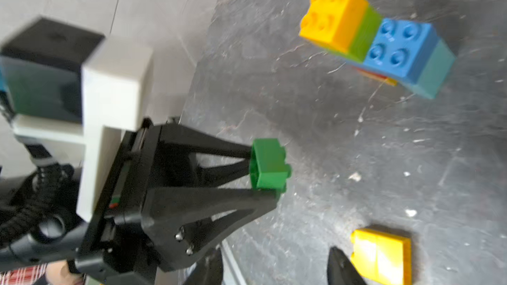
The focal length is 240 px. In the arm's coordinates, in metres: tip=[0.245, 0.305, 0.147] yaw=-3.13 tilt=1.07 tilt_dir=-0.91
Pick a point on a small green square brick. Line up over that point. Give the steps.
Small green square brick: pixel (269, 169)
Where the gripper would land: (405, 234)
Error right in the image ≈ -0.046 m
Error up in the image ≈ 0.041 m
Image right, in the arm's axes = (cos(yaw), sin(yaw)) = (cos(-3.13), sin(-3.13)) = (-1.000, -0.012)
Image up, in the arm's axes = (-sin(yaw), cos(yaw)) = (0.012, -1.000)
Move = error right × image right + error up × image up = -0.046 × (-1.000, -0.012) + 0.041 × (0.012, -1.000) = (0.046, -0.040) m
New position = tip + move = (0.245, 0.305) + (0.046, -0.040) = (0.291, 0.265) m
Length of the move = √(0.046² + (-0.040)²) = 0.061 m
Lined up before the move (within 0.02 m)? 0.061 ≥ 0.02, so no
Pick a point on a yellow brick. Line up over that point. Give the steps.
Yellow brick: pixel (333, 18)
Where the gripper would land: (405, 234)
Error right in the image ≈ 0.011 m, ignoring height (the point only appears left of the landing spot because of the viewpoint)
Error up in the image ≈ 0.122 m
Image right, in the arm's axes = (cos(yaw), sin(yaw)) = (cos(-3.13), sin(-3.13)) = (-1.000, -0.012)
Image up, in the arm's axes = (-sin(yaw), cos(yaw)) = (0.012, -1.000)
Move = error right × image right + error up × image up = 0.011 × (-1.000, -0.012) + 0.122 × (0.012, -1.000) = (-0.010, -0.122) m
New position = tip + move = (0.245, 0.305) + (-0.010, -0.122) = (0.235, 0.183) m
Length of the move = √((-0.010)² + (-0.122)²) = 0.122 m
Lined up before the move (within 0.02 m)? 0.122 ≥ 0.02, so no
